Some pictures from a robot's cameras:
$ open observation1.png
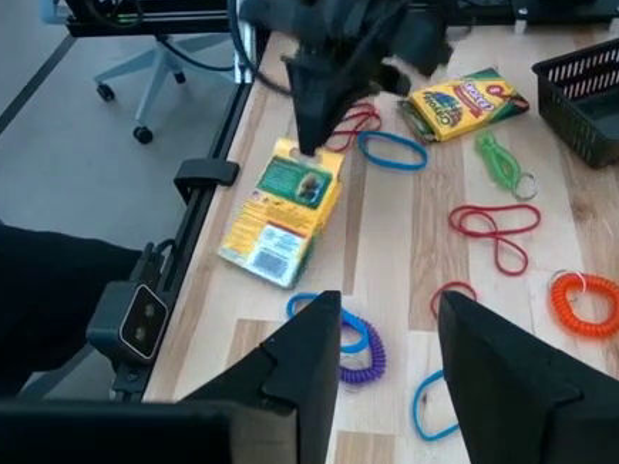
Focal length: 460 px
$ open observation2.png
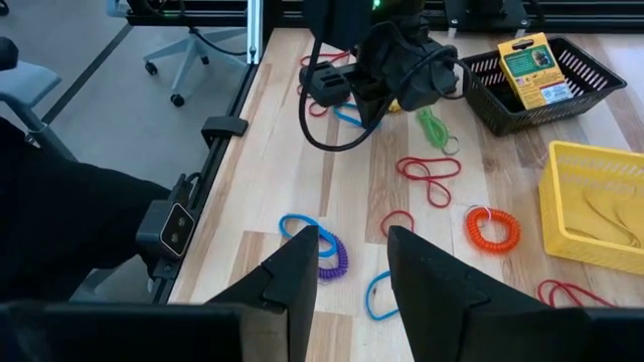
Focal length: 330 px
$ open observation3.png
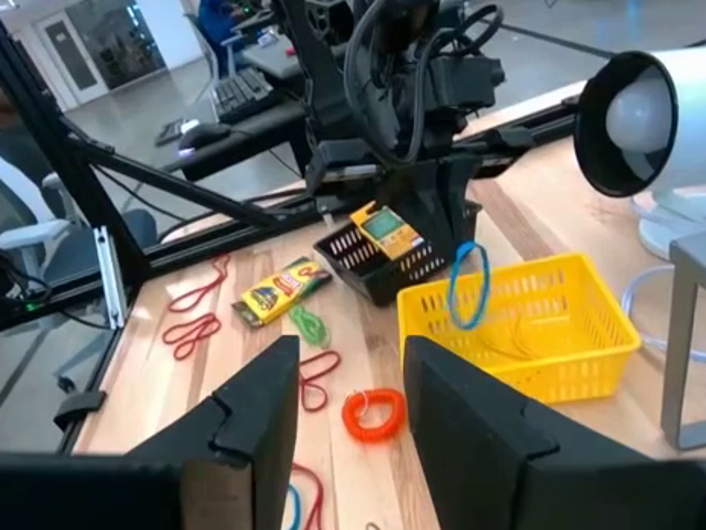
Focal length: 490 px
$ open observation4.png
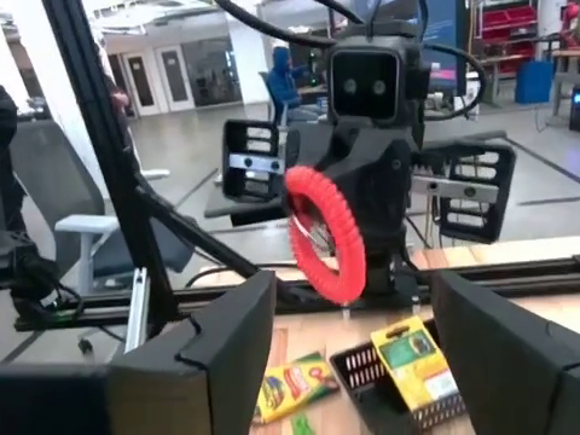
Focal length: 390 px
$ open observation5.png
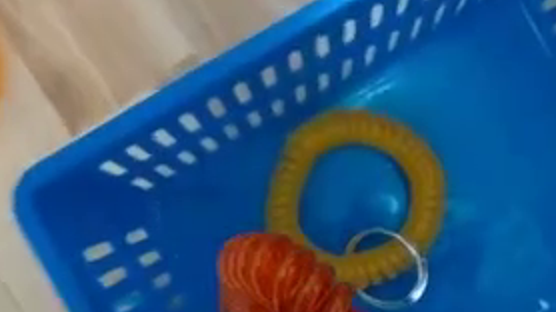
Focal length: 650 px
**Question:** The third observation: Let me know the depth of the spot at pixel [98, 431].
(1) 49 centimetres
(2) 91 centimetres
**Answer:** 1

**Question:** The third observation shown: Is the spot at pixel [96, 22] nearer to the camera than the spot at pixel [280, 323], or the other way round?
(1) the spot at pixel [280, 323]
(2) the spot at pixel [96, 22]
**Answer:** 1

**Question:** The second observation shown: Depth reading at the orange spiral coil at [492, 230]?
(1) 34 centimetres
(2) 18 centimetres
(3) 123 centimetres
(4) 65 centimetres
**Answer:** 1

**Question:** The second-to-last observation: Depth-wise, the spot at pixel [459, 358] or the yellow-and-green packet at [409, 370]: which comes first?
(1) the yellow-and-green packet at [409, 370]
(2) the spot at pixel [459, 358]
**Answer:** 2

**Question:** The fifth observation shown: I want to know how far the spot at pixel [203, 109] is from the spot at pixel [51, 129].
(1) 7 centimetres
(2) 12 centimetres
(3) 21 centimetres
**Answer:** 1

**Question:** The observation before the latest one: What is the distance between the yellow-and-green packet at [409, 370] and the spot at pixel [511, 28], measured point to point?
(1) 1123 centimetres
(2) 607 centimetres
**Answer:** 2

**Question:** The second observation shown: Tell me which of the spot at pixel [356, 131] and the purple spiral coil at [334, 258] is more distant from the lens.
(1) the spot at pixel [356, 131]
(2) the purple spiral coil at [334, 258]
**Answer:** 1

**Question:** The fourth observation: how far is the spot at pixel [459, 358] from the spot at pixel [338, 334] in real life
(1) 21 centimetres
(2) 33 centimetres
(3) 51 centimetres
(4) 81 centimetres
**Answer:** 3

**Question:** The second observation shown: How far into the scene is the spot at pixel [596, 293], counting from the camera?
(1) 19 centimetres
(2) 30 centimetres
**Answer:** 2

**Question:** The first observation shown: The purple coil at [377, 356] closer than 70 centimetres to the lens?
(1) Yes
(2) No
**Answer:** 1

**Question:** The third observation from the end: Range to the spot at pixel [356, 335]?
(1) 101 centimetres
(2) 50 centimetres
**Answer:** 2

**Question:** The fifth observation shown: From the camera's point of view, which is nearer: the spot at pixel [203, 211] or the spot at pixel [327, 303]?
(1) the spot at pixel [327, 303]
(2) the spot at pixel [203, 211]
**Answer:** 1

